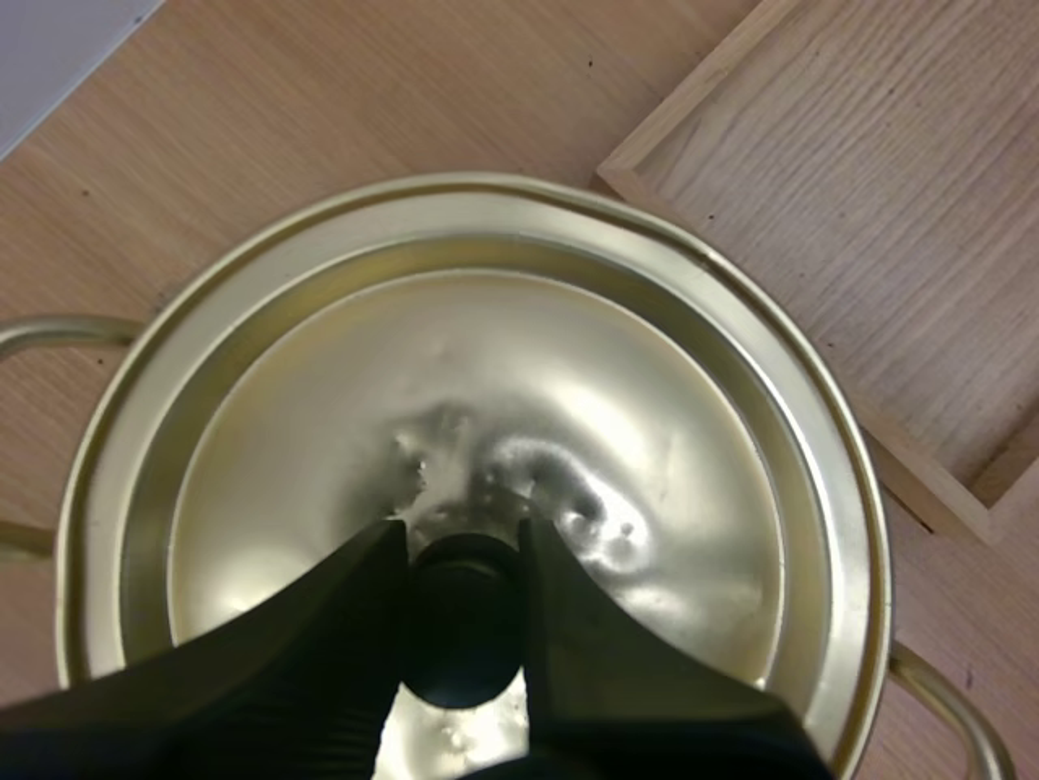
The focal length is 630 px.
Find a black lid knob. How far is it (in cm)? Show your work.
Position in the image: (466, 636)
Opposite edges: (456, 708), (468, 533)
Apparent size = √((468 − 456)² + (708 − 533)²) = 175 px
Physical size ≈ 3.2 cm
Depth = focal length × physical size ÷ apparent size = 630 × 3.2 ÷ 175 = 11.5 cm
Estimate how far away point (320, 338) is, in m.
0.140
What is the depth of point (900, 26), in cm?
20.5
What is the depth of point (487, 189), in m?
0.133
